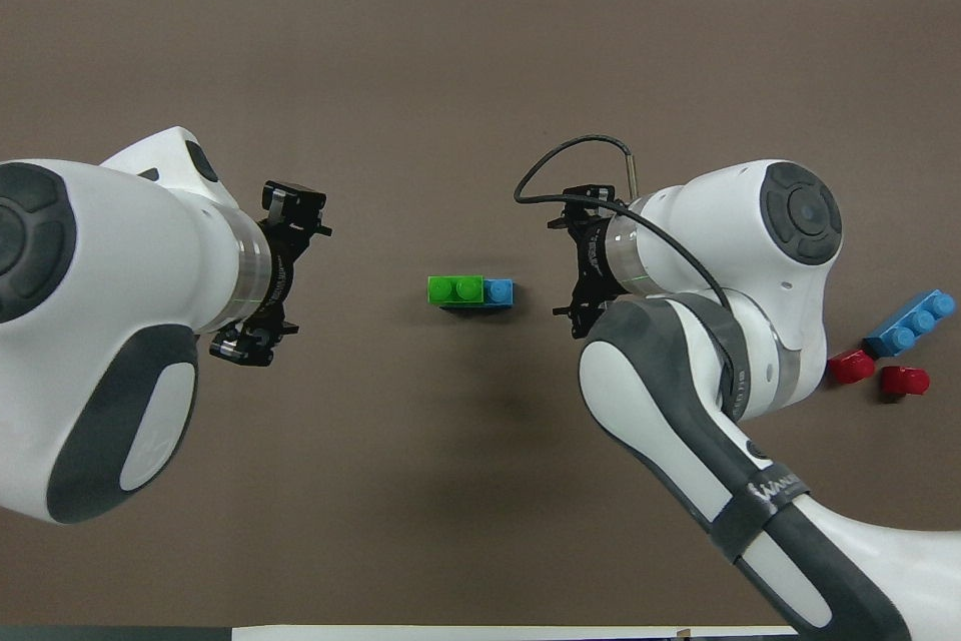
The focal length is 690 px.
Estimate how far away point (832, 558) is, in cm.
34.6
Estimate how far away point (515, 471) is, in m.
0.836
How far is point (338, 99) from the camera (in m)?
0.886
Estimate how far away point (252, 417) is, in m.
0.838
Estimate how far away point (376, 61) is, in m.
0.891
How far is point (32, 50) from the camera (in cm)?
89.2
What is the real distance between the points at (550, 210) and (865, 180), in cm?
40.4
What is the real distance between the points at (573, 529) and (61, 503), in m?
0.599
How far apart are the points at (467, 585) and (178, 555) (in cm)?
34.5
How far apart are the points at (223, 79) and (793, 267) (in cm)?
76.7
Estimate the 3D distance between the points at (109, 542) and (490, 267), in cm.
55.6
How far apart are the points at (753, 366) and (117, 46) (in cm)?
89.2
